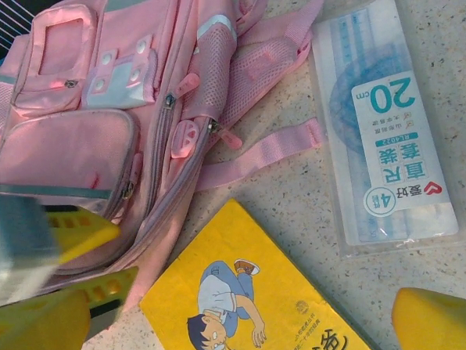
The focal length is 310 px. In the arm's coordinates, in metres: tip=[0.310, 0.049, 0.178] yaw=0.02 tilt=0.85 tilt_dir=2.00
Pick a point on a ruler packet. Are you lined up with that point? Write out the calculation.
Ruler packet: at (390, 126)
Going straight down, the gripper lands at: (329, 292)
Gap right in the image ~ 0.061 m
Gap up in the image ~ 0.124 m
Image right, in the arm's axes = (cos(yaw), sin(yaw)) = (cos(0.02), sin(0.02)) = (1.000, 0.020)
Image up, in the arm's axes = (-sin(yaw), cos(yaw)) = (-0.020, 1.000)
Move = gap right * image right + gap up * image up = 0.061 * (1.000, 0.020) + 0.124 * (-0.020, 1.000) = (0.059, 0.125) m
Target = tip + move = (0.310, 0.049) + (0.059, 0.125) = (0.369, 0.174) m
Length of the move = sqrt(0.059**2 + 0.125**2) = 0.138 m
Lined up (within 0.02 m)? 0.138 >= 0.02, so no
